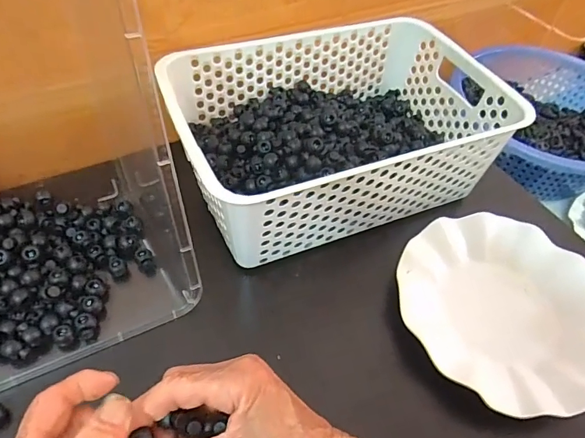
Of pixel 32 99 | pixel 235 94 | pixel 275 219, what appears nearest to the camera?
pixel 275 219

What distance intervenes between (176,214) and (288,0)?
0.289 meters

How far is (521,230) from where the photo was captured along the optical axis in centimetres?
42.4

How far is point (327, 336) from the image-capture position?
40.4 centimetres

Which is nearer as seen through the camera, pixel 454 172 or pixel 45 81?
pixel 45 81

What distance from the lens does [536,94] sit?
2.462 ft

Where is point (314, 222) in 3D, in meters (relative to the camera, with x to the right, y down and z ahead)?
(0.019, 0.003, 0.376)

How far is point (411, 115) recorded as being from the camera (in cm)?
54.2

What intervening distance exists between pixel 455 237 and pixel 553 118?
36.5 cm

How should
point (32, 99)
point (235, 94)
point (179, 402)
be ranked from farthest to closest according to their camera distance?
point (235, 94), point (32, 99), point (179, 402)

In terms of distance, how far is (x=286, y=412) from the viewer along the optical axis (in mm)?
242

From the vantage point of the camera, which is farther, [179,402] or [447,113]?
[447,113]

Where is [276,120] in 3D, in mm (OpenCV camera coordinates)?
(-16, -101, 444)

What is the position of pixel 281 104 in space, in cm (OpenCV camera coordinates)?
(-1.1, -12.0, 45.1)

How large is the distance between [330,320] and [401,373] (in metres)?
0.077

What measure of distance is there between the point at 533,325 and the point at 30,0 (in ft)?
1.622

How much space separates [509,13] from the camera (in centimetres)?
82.7

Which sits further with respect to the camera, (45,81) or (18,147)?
(18,147)

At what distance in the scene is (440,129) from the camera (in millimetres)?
507

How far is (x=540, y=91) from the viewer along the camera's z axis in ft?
2.452

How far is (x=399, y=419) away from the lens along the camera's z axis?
0.367 metres

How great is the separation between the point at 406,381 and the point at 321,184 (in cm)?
19.0

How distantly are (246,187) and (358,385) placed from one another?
206mm
